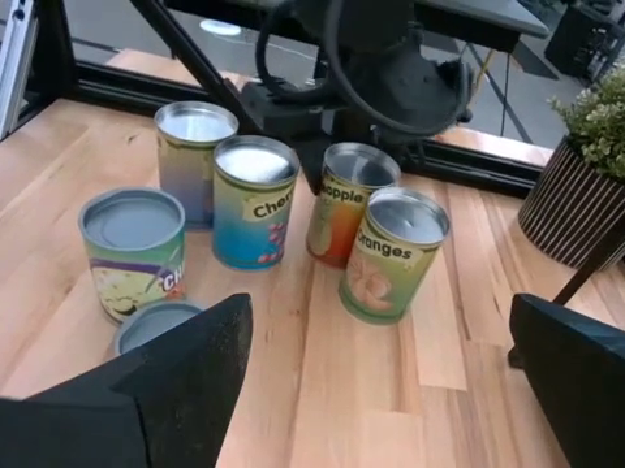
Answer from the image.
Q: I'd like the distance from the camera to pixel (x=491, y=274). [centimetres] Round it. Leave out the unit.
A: 44
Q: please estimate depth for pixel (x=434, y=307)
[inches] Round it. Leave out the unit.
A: 15
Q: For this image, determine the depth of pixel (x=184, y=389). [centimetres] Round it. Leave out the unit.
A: 7
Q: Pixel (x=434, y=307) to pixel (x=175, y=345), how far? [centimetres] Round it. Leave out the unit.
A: 35
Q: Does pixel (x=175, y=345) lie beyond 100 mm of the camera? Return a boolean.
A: false
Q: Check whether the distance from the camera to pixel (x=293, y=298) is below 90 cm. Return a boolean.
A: true
